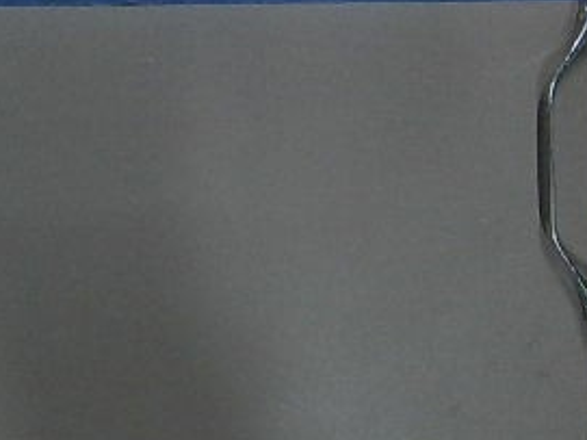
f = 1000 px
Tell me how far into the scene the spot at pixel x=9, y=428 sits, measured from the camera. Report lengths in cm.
37.3 centimeters
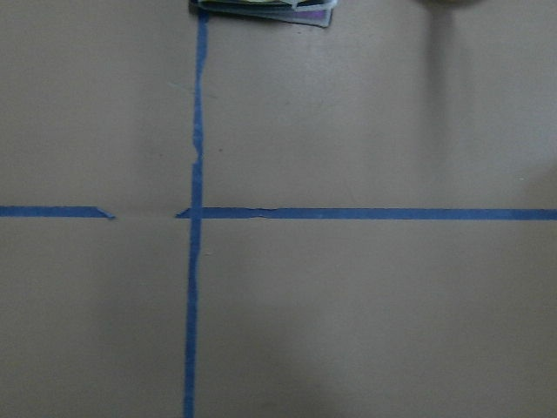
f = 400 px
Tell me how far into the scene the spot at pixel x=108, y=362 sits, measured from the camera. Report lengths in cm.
36.0 centimeters
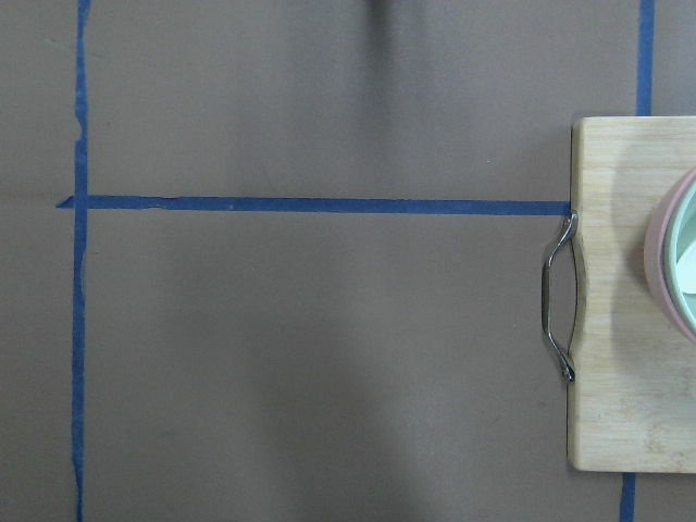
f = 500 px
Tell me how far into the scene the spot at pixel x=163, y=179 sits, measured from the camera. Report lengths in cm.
37.0 centimeters
